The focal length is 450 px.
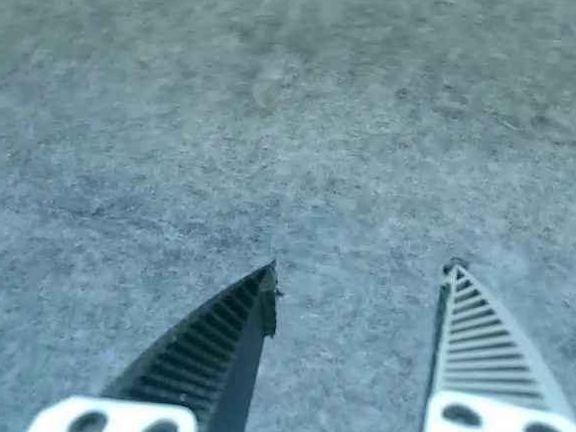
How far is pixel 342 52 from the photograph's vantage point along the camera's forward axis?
0.748ft

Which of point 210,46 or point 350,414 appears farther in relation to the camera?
point 210,46

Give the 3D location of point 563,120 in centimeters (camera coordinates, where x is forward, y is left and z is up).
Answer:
(21.2, -13.1, 4.5)

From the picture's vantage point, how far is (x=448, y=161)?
0.208 metres

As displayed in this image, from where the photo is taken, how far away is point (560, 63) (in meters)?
0.222

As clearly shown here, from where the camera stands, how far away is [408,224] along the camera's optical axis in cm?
19.9

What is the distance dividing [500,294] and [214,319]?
0.137 meters

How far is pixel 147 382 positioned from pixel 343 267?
122 mm

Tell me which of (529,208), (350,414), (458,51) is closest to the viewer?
(350,414)

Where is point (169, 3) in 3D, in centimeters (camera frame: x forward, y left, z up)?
(24.1, 6.4, 11.4)

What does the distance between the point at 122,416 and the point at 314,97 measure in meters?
0.178

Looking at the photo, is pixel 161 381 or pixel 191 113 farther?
pixel 191 113

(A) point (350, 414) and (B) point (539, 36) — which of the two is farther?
(B) point (539, 36)

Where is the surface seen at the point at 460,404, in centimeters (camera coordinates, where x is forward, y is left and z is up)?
(7.4, -2.8, -3.1)

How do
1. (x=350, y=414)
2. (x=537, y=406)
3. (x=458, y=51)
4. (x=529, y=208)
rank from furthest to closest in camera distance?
(x=458, y=51) > (x=529, y=208) > (x=350, y=414) > (x=537, y=406)

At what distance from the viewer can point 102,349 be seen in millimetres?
187

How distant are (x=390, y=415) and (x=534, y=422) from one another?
0.374 feet

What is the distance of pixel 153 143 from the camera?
0.215 m

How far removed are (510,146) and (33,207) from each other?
0.223 metres

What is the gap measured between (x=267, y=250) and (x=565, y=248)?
129 mm

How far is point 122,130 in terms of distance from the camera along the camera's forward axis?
218 millimetres

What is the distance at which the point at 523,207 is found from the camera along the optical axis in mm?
200

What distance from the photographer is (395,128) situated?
214 millimetres
